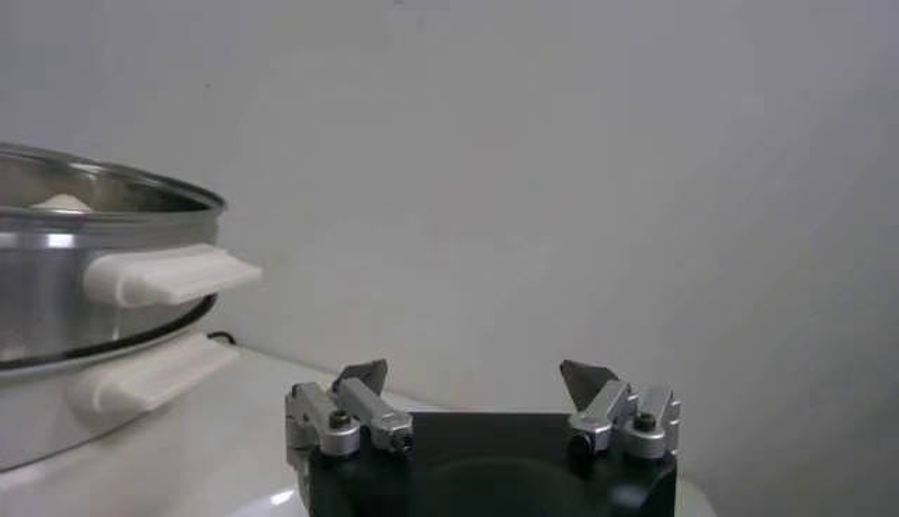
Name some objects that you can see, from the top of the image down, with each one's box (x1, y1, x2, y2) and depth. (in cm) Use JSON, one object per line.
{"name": "silver metal steamer pot", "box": [0, 143, 260, 371], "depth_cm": 22.0}
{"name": "white electric cooker base", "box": [0, 350, 715, 517], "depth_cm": 40.8}

